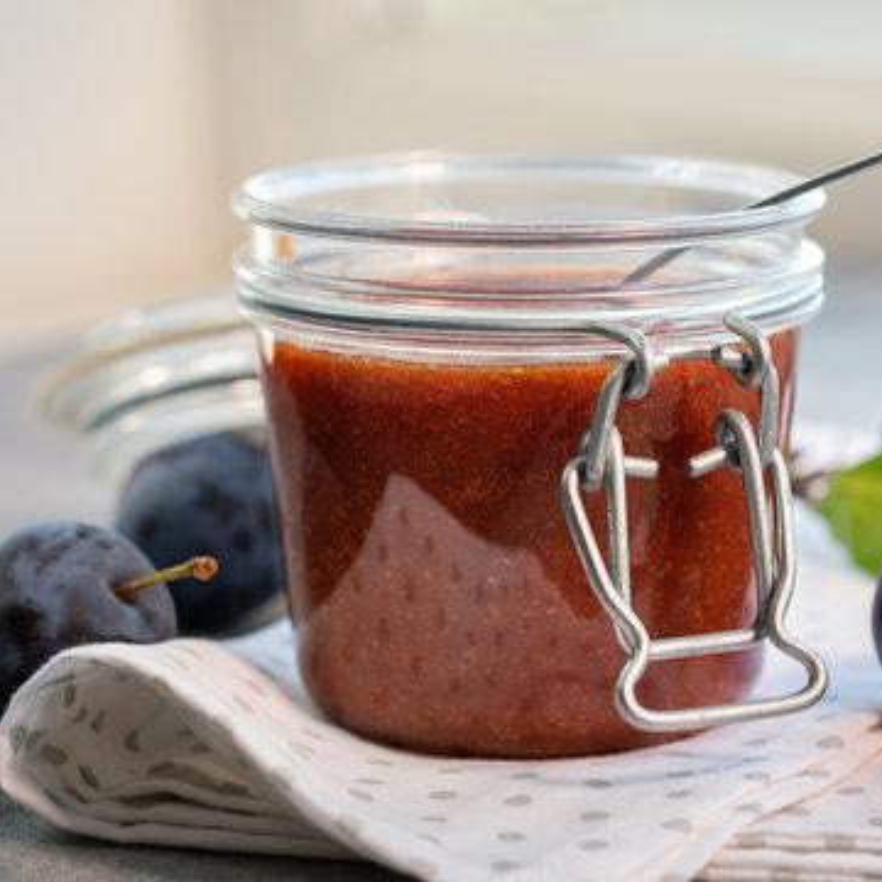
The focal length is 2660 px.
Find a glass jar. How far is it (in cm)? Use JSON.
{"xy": [530, 439], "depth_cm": 40.4}
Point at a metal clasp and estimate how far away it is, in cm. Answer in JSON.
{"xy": [758, 501], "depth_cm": 40.1}
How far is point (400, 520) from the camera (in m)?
0.415
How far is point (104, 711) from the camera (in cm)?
41.5
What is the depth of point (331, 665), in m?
0.431
